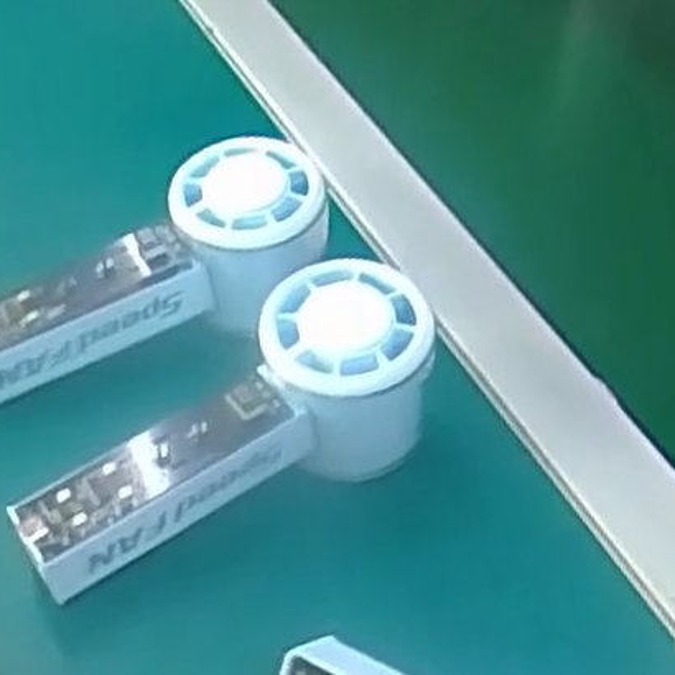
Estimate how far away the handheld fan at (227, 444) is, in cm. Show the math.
Endpoints: (15, 533), (433, 324)
Physical size: about 15.7 cm
Size in the image = sqrt((433 - 15)^2 + (533 - 324)^2) = 467 px
Focal length: about 1150 px
Distance from the camera = focal length * physical size / size in the image = 1150 * 15.7 / 467 = 38.7 cm
